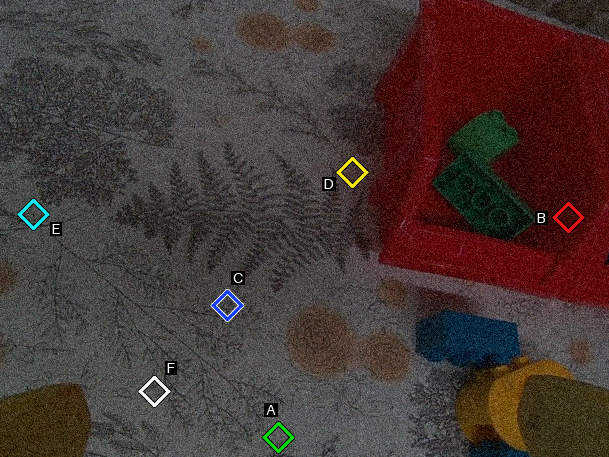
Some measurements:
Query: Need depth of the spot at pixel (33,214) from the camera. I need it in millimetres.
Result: 234 mm
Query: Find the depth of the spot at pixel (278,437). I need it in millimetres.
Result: 219 mm
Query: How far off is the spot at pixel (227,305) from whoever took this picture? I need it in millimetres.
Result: 241 mm
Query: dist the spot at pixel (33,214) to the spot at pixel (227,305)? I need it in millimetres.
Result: 118 mm
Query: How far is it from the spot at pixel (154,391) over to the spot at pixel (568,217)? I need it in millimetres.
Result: 258 mm
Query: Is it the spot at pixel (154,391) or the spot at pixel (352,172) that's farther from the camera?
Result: the spot at pixel (352,172)
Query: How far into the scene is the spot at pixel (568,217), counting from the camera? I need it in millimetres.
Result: 265 mm
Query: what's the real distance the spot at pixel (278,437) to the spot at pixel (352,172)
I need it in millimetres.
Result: 176 mm
